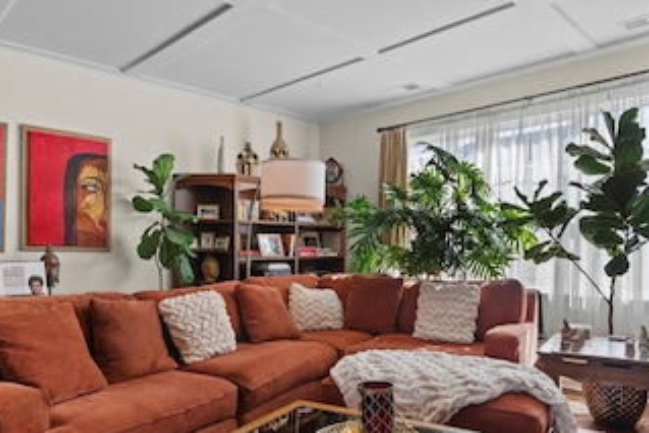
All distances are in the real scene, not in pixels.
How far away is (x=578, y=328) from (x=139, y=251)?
3.31 metres

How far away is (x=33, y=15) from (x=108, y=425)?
2.67 meters

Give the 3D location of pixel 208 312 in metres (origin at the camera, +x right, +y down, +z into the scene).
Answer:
(-0.68, 0.57, 2.91)

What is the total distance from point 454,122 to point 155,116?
109 inches

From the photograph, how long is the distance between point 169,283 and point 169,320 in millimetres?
1944

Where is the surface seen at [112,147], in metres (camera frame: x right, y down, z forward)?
(-1.80, -0.56, 4.32)

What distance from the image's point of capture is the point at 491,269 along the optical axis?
3957 mm

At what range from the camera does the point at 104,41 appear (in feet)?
12.0

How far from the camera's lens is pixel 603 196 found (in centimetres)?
291

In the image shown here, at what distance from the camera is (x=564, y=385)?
395 centimetres

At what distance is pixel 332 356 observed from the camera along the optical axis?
321 cm

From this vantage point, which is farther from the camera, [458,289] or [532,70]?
[532,70]

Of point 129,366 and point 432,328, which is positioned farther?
point 432,328

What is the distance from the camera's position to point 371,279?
402 centimetres

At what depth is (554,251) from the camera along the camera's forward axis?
123 inches

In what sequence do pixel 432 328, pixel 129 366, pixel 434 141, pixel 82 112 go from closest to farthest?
1. pixel 129 366
2. pixel 432 328
3. pixel 82 112
4. pixel 434 141

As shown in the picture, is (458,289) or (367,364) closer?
(367,364)

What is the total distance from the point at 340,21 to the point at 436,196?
5.08 feet

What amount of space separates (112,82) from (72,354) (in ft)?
9.41

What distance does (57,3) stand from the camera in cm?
308

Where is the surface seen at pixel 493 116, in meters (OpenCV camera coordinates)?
(1.51, -0.86, 4.58)

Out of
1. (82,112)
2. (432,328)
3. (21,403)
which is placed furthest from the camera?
(82,112)

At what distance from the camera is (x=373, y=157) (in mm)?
5493
